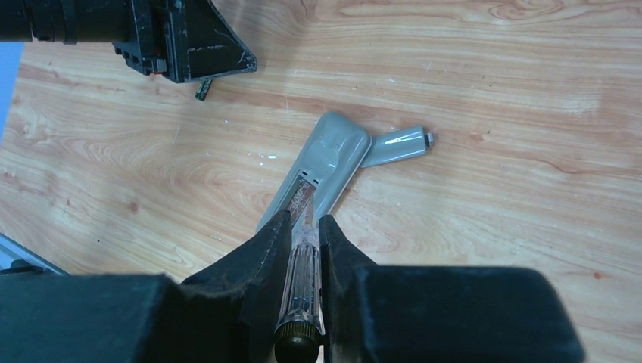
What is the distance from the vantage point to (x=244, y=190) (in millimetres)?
321

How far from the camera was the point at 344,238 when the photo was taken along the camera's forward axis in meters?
0.108

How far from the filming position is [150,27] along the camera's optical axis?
23.1 cm

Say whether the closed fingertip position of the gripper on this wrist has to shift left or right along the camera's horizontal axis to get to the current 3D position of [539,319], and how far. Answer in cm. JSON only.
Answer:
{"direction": "right", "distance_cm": 2.7}

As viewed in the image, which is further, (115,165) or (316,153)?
(115,165)

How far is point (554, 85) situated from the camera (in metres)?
0.223

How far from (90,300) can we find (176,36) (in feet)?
0.790

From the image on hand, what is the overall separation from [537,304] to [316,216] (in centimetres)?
23.4

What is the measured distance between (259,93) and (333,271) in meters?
0.276

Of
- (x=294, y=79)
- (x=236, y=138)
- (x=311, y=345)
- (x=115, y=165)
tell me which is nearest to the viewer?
(x=311, y=345)

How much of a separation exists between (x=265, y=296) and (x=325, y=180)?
0.191 m

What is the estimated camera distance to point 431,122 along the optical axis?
10.02 inches

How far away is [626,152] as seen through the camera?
20.4 cm

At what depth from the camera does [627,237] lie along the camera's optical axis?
0.657 ft

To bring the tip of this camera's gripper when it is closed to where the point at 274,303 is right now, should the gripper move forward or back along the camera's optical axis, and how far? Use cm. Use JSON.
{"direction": "back", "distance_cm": 6.3}

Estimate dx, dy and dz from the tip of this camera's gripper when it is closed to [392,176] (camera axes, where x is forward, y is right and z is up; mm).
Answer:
(114, 66, 21)

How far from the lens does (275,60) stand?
1.051 feet

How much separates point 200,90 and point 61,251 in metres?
0.306

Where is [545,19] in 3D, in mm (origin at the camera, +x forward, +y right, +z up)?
(229, 163, 115)

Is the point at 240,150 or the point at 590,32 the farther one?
the point at 240,150

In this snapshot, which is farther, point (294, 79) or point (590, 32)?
point (294, 79)

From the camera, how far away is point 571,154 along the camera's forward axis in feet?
0.708

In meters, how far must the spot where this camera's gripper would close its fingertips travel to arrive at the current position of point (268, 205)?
0.165

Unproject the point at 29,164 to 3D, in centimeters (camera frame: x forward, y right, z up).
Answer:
(48.9, -43.9, 2.3)

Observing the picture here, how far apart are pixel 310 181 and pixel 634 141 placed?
218mm

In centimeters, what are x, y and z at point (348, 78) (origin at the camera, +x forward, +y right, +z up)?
(28.7, 2.7, 9.0)

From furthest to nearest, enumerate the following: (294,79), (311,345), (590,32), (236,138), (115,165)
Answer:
1. (115,165)
2. (236,138)
3. (294,79)
4. (590,32)
5. (311,345)
